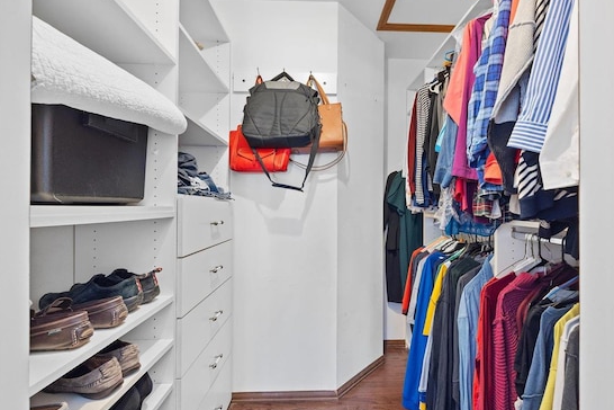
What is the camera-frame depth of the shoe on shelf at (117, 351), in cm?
94.7
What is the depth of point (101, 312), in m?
0.872
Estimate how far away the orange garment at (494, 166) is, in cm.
98.1
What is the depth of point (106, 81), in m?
0.660
